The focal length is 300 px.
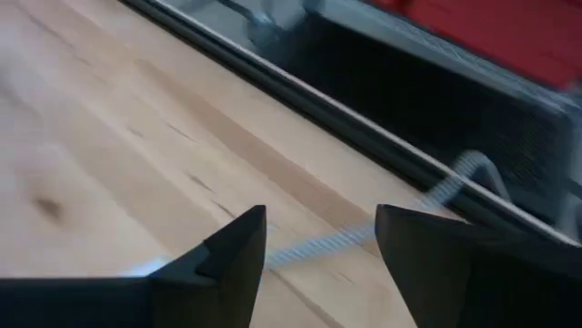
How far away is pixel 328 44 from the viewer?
62.8 cm

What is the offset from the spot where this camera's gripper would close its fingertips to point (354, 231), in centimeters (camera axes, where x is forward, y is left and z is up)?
(14.3, -4.3, -3.7)

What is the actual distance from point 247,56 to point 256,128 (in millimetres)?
100

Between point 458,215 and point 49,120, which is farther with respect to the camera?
point 49,120

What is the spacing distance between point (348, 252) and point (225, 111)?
19.4 cm

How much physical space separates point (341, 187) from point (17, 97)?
360mm

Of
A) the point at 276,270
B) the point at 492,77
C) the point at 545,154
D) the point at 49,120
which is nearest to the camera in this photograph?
the point at 276,270

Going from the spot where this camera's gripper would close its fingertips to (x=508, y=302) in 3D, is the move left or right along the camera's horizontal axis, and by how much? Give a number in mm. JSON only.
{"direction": "right", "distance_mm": 27}

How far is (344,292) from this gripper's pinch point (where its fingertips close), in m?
0.143

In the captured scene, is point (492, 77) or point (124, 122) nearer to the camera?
point (124, 122)

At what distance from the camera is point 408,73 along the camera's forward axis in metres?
0.591

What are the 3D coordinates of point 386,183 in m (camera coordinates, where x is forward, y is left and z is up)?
(0.280, -0.089, -0.016)

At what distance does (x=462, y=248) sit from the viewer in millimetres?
69

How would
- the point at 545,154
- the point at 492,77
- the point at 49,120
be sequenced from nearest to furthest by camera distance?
the point at 49,120
the point at 545,154
the point at 492,77

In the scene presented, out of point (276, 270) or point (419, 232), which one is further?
point (276, 270)

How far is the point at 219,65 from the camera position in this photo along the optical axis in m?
0.363

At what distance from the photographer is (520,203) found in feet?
1.432

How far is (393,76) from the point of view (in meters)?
0.582

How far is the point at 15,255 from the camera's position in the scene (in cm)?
23.0

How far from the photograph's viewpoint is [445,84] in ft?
1.903

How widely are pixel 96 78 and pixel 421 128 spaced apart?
483mm

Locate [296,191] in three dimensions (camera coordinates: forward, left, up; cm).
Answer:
(27.1, -0.4, -2.3)

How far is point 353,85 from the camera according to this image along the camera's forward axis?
0.561 m

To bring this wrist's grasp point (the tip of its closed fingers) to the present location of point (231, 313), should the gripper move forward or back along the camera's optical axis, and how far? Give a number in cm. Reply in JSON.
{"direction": "back", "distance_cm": 4.4}

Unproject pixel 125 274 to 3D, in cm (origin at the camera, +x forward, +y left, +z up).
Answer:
(22.5, 12.8, -8.3)

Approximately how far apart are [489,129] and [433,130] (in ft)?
0.346

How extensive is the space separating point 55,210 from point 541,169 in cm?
65.0
